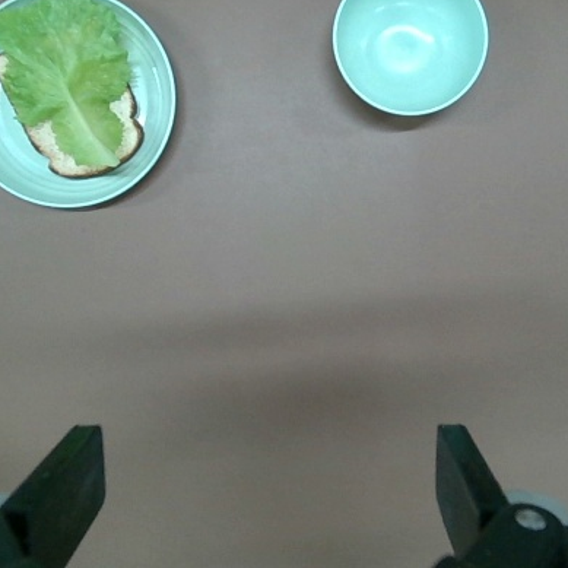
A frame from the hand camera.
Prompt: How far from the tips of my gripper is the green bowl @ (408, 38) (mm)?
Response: 445

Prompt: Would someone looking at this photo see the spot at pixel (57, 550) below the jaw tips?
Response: yes

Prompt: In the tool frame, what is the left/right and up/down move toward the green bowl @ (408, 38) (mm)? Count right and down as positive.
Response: (104, -202)

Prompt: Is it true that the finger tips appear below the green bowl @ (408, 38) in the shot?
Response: yes

